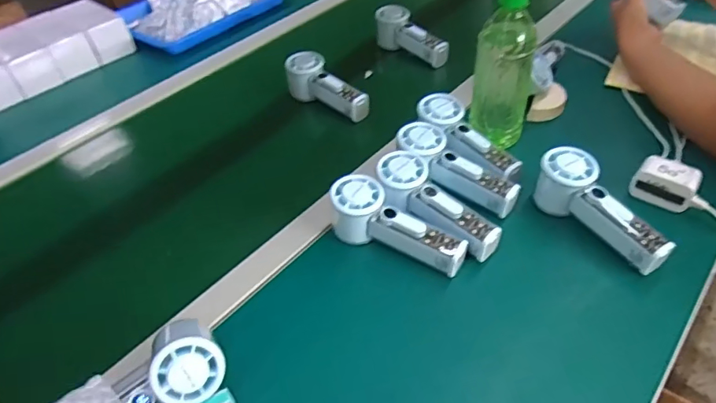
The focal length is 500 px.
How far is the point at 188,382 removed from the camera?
1.316 ft

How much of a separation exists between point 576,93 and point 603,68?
83 millimetres

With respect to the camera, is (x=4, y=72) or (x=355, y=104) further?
(x=4, y=72)

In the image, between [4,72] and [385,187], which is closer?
[385,187]

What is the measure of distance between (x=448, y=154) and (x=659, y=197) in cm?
23.5

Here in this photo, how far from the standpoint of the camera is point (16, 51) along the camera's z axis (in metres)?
0.829

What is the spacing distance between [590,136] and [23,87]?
0.899 meters

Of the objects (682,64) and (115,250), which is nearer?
(115,250)

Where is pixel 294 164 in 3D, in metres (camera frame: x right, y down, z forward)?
(-0.091, -0.054, 0.714)

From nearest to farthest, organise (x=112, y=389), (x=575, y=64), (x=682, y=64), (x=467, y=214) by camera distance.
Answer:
(x=112, y=389) → (x=467, y=214) → (x=682, y=64) → (x=575, y=64)

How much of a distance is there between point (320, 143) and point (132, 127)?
0.906ft

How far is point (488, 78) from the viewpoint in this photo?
0.585 meters

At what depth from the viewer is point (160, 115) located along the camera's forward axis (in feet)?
2.485

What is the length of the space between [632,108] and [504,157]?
239 mm

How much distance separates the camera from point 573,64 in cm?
77.1

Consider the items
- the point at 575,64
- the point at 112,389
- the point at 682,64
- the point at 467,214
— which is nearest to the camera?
the point at 112,389

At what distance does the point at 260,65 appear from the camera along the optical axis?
87.0 centimetres

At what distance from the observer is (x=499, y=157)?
58.5cm

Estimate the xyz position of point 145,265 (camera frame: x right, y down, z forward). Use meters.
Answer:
(-0.235, 0.071, 0.549)

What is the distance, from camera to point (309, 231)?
57.1cm

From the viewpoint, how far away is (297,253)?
0.557 meters

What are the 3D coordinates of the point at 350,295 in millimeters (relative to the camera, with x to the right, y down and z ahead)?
(-8, 104, 551)

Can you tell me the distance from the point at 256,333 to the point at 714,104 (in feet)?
1.991
